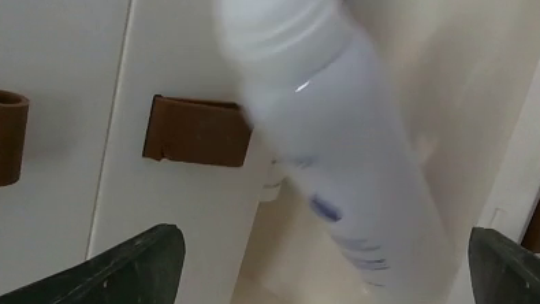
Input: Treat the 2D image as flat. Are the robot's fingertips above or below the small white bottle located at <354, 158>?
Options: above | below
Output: below
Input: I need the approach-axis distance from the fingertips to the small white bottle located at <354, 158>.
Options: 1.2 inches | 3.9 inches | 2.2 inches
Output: 1.2 inches
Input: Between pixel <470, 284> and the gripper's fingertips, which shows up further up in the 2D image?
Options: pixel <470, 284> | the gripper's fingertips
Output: the gripper's fingertips
